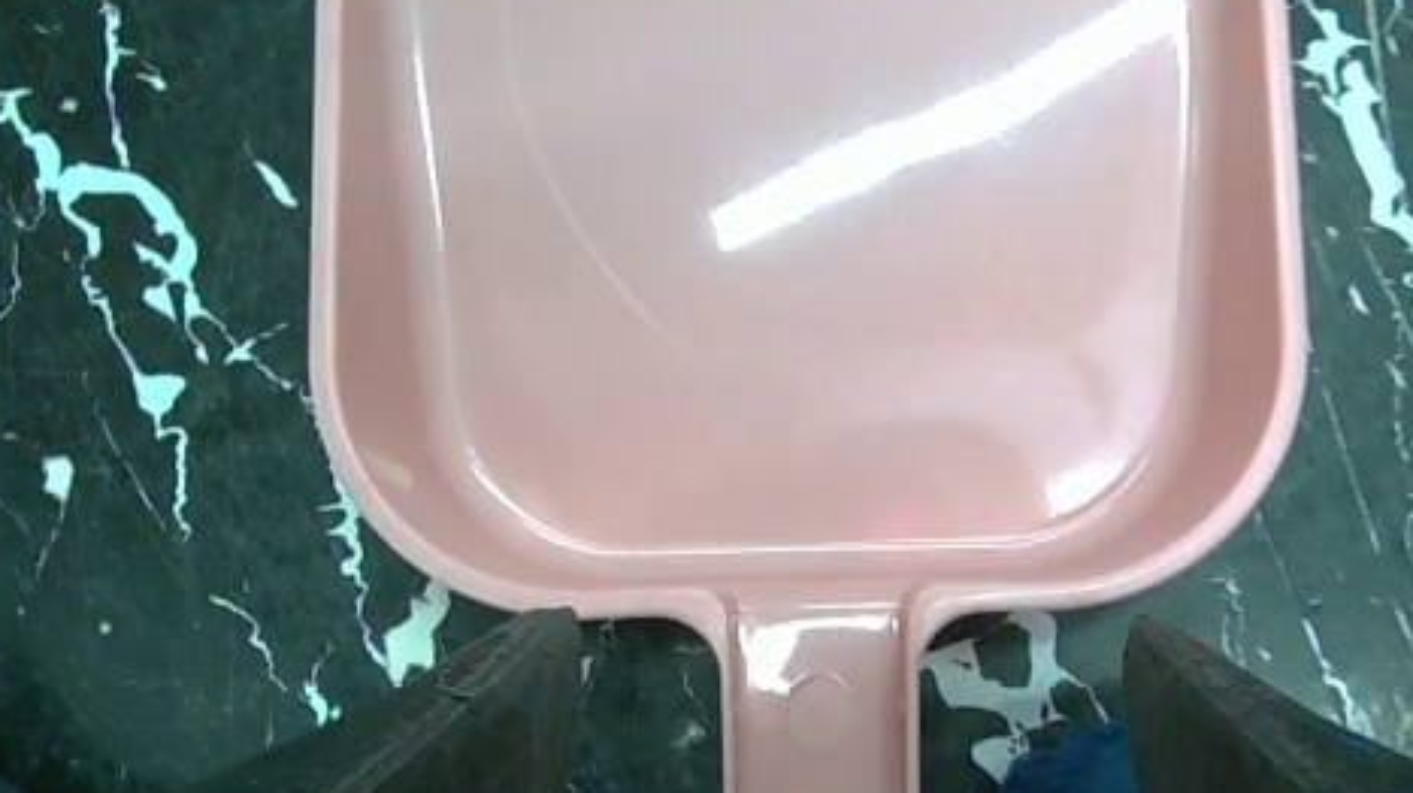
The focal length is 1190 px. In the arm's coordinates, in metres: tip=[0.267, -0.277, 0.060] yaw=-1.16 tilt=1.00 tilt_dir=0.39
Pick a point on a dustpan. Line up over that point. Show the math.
Dustpan: at (809, 252)
Spot straight below the gripper: (847, 648)
Error right in the image ≈ -0.006 m
Error up in the image ≈ 0.062 m
Image right, in the arm's axes = (cos(yaw), sin(yaw)) = (cos(-1.16), sin(-1.16)) = (0.399, -0.917)
Image up, in the arm's axes = (-sin(yaw), cos(yaw)) = (0.917, 0.399)
Move = error right * image right + error up * image up = -0.006 * (0.399, -0.917) + 0.062 * (0.917, 0.399) = (0.054, 0.030) m
Target = tip + move = (0.267, -0.277) + (0.054, 0.030) = (0.321, -0.247) m
Distance to move = sqrt(0.054^2 + 0.030^2) = 0.062 m
Lined up already (within 0.02 m)? 0.062 >= 0.02, so no
